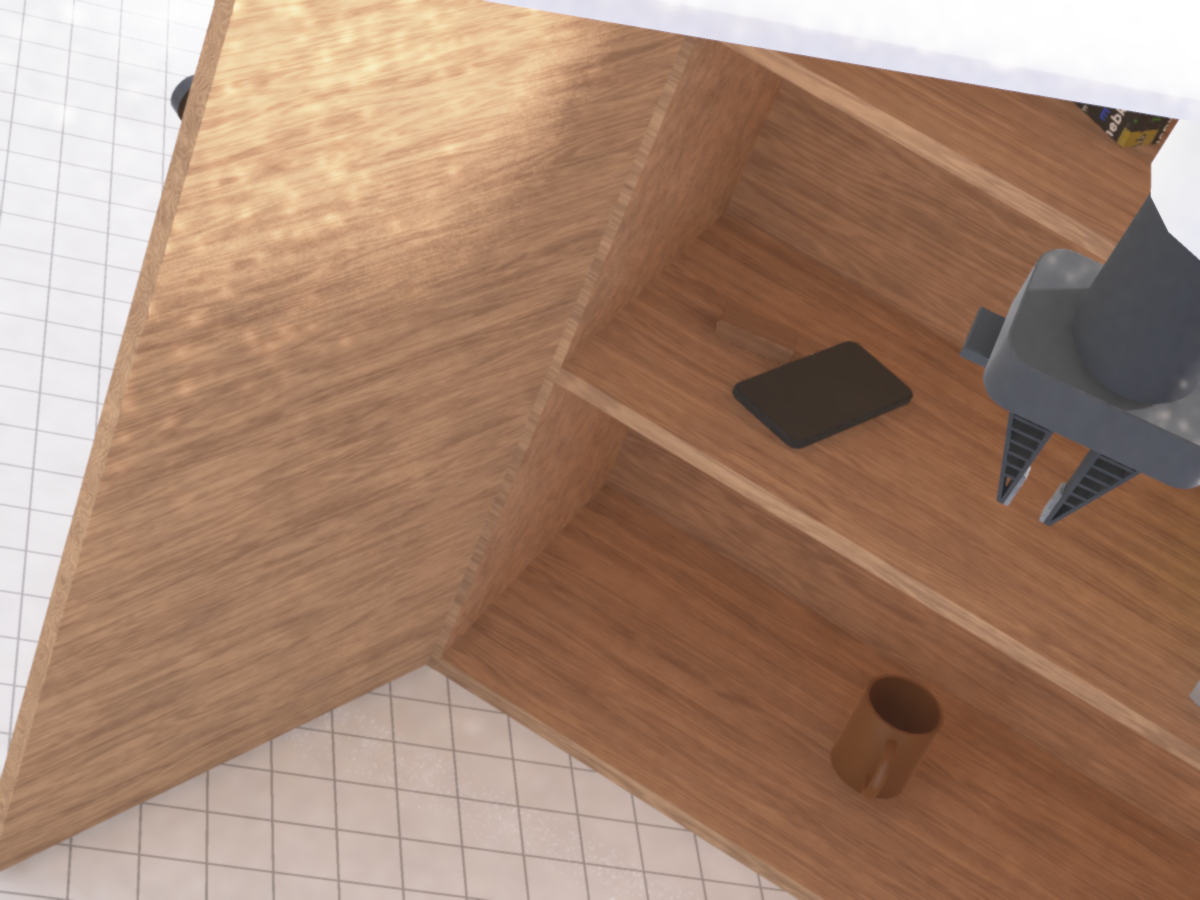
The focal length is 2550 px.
Pixel [55, 836]: how much farther than pixel [1051, 519]? Report lengths in feet. Number only. 2.9
i need the depth for pixel [1043, 527]
Report lengths in feet. Number only. 6.2
Is it pixel [984, 304] or pixel [1047, 509] that's farther from the camera? pixel [984, 304]
Camera distance of pixel [571, 116]? Report lengths in feet. Number only. 5.4
Find the real distance, not the image one, between pixel [984, 304] and pixel [1043, 527]. Report lengths in feet. Number only. 0.7
Depth estimate for pixel [1199, 309], please. Report lengths in feet. Number only. 2.4
distance pixel [571, 116] and pixel [1051, 519]
Report lengths in feet. Number only. 2.7
